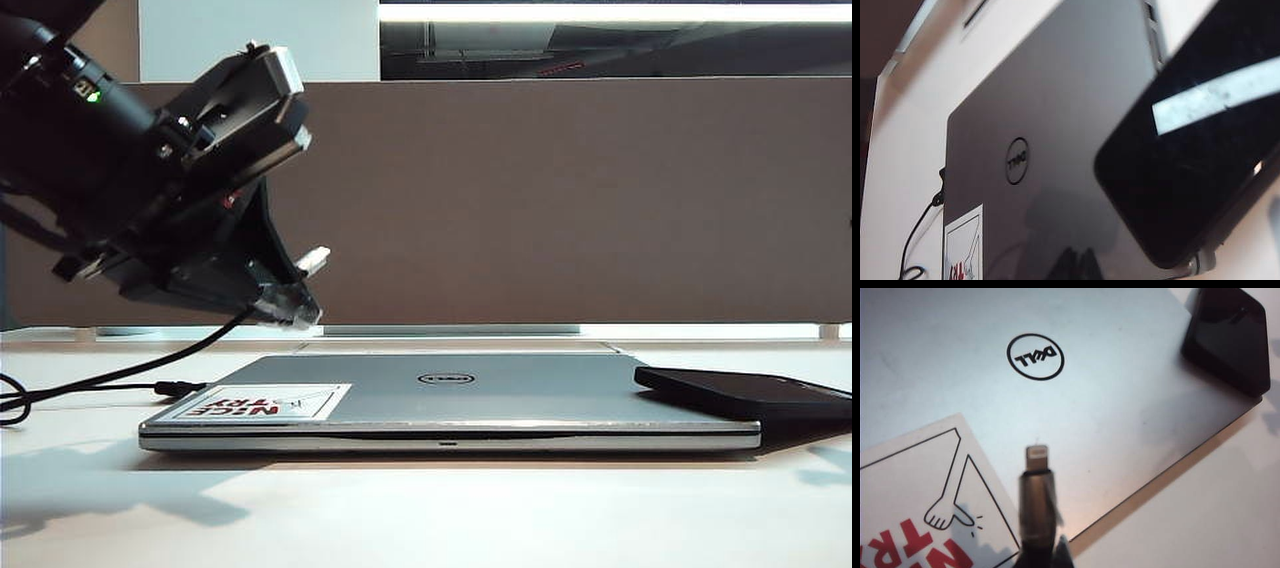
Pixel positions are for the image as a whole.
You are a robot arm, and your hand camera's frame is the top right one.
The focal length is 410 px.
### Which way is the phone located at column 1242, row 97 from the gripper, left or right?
That's right.

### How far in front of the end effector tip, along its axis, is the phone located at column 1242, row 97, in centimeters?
10.7 centimeters.

